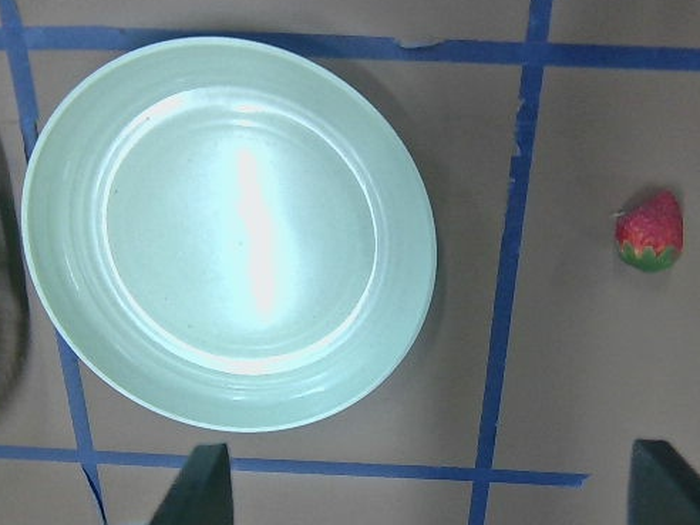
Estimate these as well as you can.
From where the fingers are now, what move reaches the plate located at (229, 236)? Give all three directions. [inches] Left 3.6 inches; up 1.2 inches; forward 7.2 inches.
